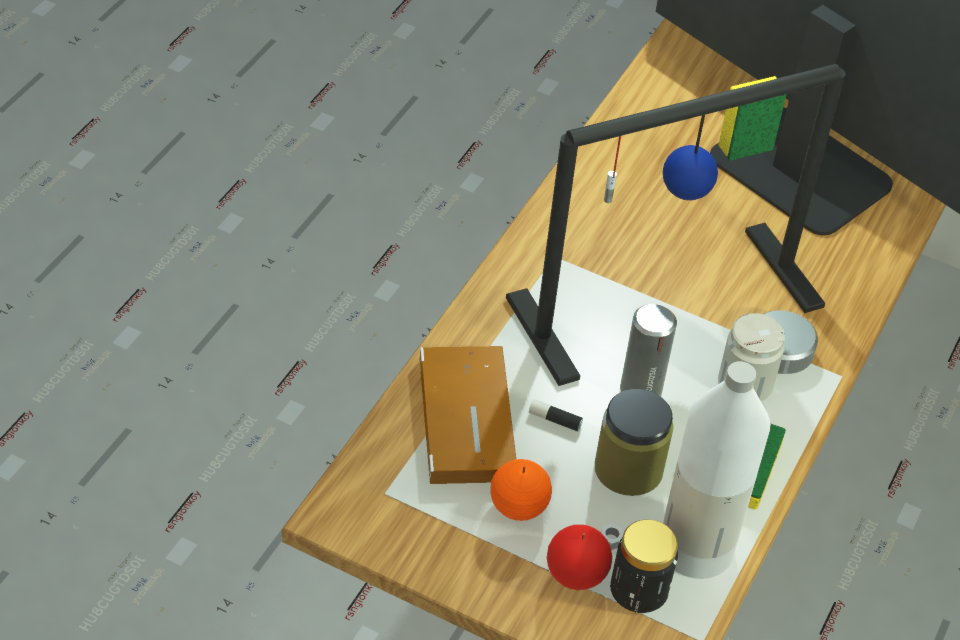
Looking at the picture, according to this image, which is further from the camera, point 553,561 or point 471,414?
point 471,414

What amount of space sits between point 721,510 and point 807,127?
27.35 inches

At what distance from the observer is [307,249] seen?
369.4 centimetres

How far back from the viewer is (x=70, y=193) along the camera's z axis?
375.4 centimetres

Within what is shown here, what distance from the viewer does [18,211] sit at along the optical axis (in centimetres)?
371.0

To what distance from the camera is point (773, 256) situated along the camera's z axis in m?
2.500

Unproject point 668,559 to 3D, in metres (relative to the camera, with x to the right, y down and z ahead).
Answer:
(0.206, 0.262, 2.051)

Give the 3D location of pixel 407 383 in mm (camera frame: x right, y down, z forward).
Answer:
(-90, 79, 2324)

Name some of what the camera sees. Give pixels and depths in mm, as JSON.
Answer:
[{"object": "monitor", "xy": [875, 102], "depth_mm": 2459}, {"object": "bottle", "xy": [716, 473], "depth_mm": 2011}]

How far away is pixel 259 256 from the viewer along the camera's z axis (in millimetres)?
3672

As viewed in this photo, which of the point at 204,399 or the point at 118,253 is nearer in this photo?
the point at 204,399

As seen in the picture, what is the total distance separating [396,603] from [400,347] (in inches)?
22.62

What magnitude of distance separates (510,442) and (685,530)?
0.253 meters

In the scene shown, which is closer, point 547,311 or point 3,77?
point 547,311

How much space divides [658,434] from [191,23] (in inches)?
90.40

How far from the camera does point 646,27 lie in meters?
4.240

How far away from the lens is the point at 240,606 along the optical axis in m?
3.123

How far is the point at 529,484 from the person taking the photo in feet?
7.048
